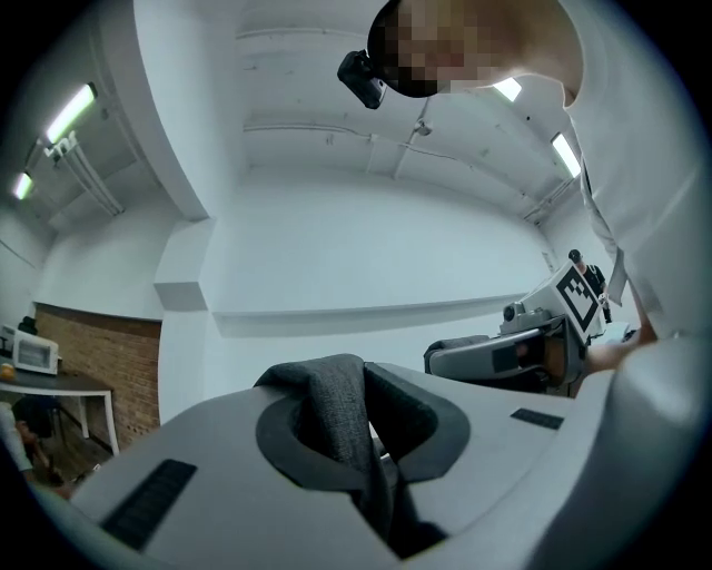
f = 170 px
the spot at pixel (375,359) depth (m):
1.15
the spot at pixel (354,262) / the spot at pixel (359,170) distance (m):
1.17
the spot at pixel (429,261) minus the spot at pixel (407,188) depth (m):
-0.32
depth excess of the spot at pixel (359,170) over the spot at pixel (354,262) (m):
0.43
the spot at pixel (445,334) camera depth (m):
1.32
